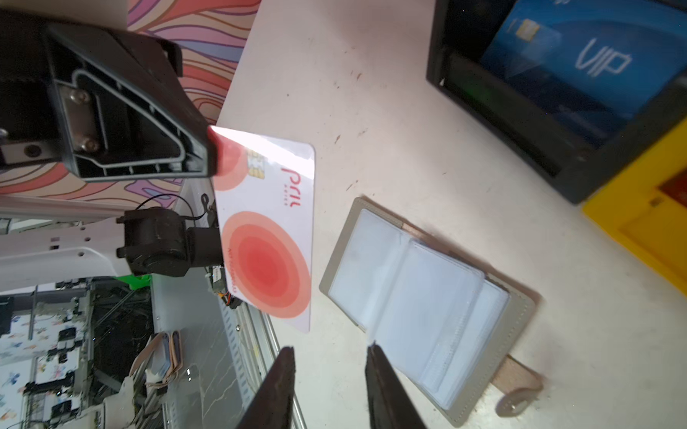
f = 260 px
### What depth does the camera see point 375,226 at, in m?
The depth is 0.246m.

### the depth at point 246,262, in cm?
The camera is 12.8cm from point 246,262.

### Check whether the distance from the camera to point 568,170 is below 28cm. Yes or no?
Yes

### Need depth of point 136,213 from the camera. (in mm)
Roughly 346mm from the viewpoint.

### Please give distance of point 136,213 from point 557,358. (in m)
I get 0.466m.

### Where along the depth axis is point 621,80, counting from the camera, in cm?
About 13.2cm.

